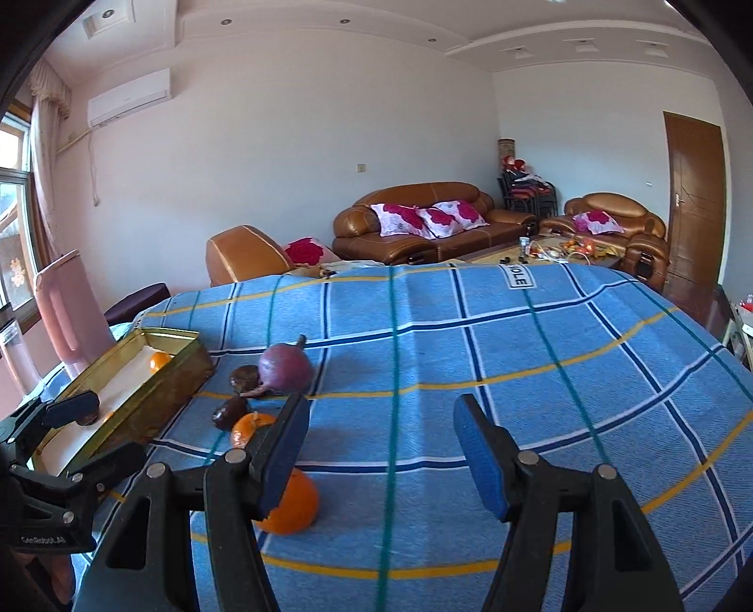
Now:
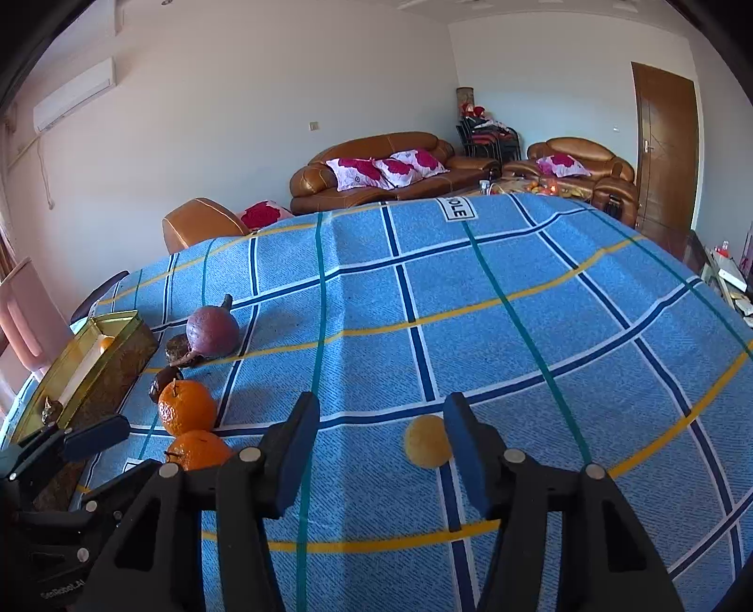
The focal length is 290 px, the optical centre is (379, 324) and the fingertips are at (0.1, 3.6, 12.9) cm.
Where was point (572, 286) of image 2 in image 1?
[616, 355]
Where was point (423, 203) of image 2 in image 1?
[488, 269]
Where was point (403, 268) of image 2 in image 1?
[471, 330]
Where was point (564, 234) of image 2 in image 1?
[609, 305]
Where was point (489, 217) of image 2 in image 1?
[545, 287]
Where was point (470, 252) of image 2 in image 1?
[530, 319]
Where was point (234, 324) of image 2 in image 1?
[308, 364]
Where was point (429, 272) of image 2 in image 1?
[494, 336]
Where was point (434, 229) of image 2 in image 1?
[498, 295]
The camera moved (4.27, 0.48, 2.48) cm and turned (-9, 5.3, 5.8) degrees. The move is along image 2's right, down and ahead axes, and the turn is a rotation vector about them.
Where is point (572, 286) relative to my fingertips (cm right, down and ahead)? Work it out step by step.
Match in image 1: (616, 355)
Lens distortion: too large to triangulate
Depth ≈ 20.1 cm
Right of the camera ≈ 16.1 cm
Down from the camera ≈ -3.1 cm
Offset = (right, down, depth) - fingertips = (16.1, -3.1, 20.1) - (0.1, 3.6, 12.9) = (16.0, -6.7, 7.2) cm
Would closing now pinch that exact spot? no
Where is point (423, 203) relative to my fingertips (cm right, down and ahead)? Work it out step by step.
Match in image 1: (488, 269)
Lens distortion: too large to triangulate
Depth ≈ 29.7 cm
Right of the camera ≈ 4.8 cm
Down from the camera ≈ -13.3 cm
Offset = (right, down, depth) - fingertips = (4.8, -13.3, 29.7) - (0.1, 3.6, 12.9) = (4.7, -16.9, 16.8) cm
Would closing now pinch that exact spot? no
